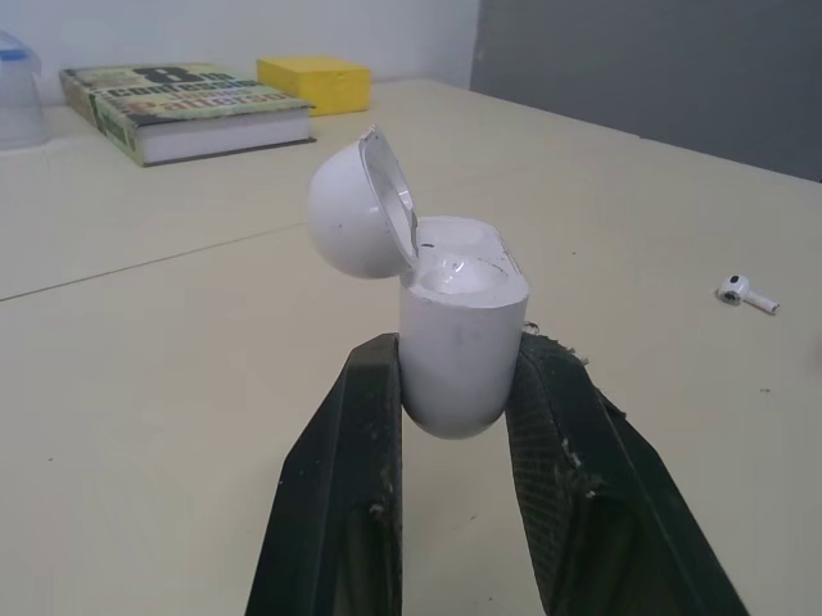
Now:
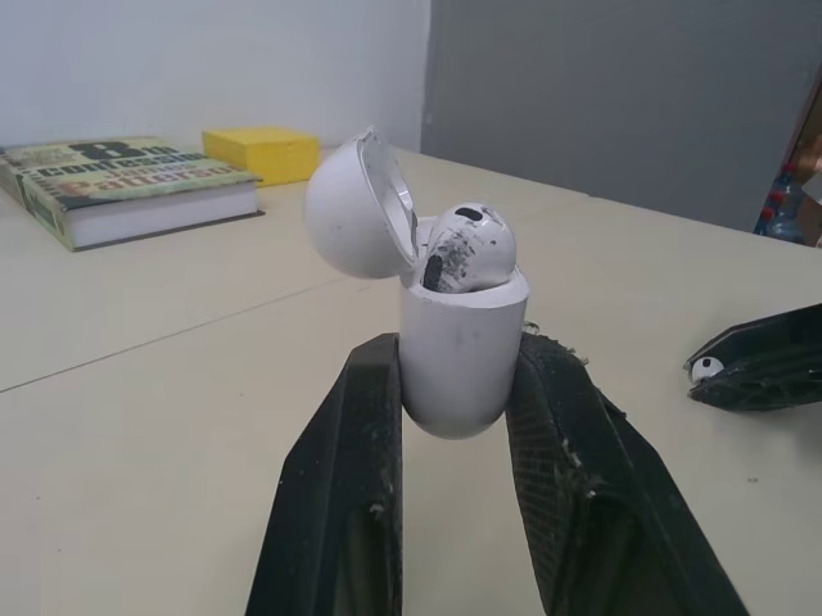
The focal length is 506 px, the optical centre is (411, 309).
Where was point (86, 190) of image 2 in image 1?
[153, 110]
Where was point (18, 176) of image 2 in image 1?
[91, 95]
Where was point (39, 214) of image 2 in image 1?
[110, 132]
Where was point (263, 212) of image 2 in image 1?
[315, 139]
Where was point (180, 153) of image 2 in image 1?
[236, 79]
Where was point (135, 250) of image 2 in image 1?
[198, 168]
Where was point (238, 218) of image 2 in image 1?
[291, 144]
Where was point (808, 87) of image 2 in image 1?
out of view
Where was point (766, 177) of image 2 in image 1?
out of view
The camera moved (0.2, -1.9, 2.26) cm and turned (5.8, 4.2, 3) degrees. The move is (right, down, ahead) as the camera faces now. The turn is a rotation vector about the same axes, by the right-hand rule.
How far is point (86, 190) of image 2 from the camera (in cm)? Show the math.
Same point in image 1: (153, 110)
Lens distortion: small
Without the rotation = (153, 110) rotated by (-5.8, -4.2, -3) degrees = (105, 175)
Parallax in x = 105 - 86 = 19 px
Pixels from centre = 105 - 411 = -306 px
Depth = (focal length · move right - pixels from centre · move ahead) / parallax = (506 · 0.2 - (-306) · 2.26) / 19 = (101.2 - (-691.56)) / 19 = 792.76 / 19 = 41.7 cm
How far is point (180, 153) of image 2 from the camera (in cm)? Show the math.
Same point in image 1: (236, 79)
Lens distortion: small
Without the rotation = (236, 79) rotated by (-5.8, -4.2, -3) degrees = (191, 143)
Parallax in x = 191 - 180 = 11 px
Pixels from centre = 191 - 411 = -220 px
Depth = (focal length · move right - pixels from centre · move ahead) / parallax = (506 · 0.2 - (-220) · 2.26) / 11 = (101.2 - (-497.2)) / 11 = 598.4 / 11 = 54.4 cm
